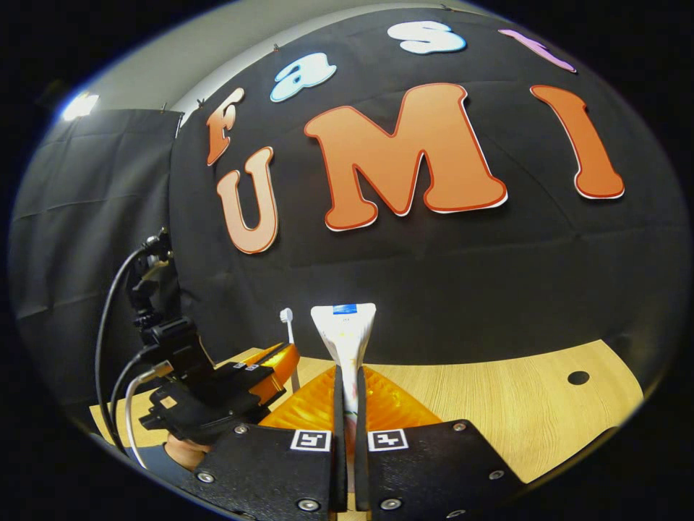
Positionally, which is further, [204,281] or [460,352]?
[204,281]

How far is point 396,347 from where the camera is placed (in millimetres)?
504

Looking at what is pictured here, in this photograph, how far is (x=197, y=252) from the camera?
74.1 cm

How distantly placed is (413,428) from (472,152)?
426 mm

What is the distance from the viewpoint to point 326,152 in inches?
17.70

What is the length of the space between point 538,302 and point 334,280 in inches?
17.68

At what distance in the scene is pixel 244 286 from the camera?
2.270 feet

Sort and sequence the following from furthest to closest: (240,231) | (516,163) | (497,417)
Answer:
(240,231) → (516,163) → (497,417)

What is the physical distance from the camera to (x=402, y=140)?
0.368 meters

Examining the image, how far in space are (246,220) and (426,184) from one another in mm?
501

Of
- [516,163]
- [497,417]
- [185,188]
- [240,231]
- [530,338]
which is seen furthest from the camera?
[185,188]

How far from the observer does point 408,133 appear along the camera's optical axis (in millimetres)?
359

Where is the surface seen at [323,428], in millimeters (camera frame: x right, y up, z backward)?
(-10, -76, -70)

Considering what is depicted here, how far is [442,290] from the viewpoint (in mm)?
421

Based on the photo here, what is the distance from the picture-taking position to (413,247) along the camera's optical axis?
0.424 meters

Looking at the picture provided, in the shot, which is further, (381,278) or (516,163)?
(381,278)

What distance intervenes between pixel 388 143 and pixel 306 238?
0.300 metres

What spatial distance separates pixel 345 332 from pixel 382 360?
1.505ft

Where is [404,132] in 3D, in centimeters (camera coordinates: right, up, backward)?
(10.6, 27.2, -36.2)

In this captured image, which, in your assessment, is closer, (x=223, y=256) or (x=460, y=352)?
(x=460, y=352)

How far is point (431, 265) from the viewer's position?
0.417 metres

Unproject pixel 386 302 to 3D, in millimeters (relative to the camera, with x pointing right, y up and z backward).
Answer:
(84, -102, -483)

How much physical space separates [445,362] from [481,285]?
23.5 cm
